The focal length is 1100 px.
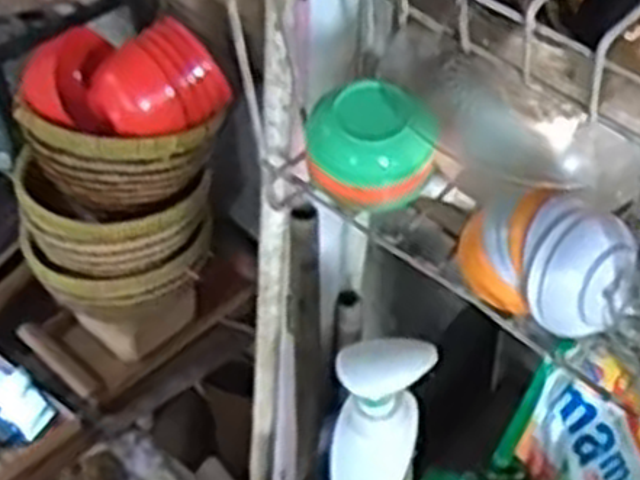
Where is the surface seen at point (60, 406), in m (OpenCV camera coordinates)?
(-0.265, 0.171, 1.199)

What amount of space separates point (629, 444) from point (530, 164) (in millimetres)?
251

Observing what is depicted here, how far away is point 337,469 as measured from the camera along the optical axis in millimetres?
734

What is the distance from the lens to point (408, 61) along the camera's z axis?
693 millimetres

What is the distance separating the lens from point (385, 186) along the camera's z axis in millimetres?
656

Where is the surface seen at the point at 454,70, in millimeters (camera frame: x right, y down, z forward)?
(79, -99, 634)

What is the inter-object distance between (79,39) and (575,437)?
60.1 cm

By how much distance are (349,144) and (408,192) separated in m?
0.047

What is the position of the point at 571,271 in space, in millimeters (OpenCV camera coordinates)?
(132, 17, 570)

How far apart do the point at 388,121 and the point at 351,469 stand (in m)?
0.235

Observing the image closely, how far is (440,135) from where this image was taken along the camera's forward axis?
665mm

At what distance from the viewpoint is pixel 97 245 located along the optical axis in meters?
1.115

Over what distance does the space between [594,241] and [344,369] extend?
0.185 metres

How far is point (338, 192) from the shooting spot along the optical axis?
26.14 inches

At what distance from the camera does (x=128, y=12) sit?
1201 mm

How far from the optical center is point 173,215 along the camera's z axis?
1.112 metres

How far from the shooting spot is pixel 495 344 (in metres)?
0.984
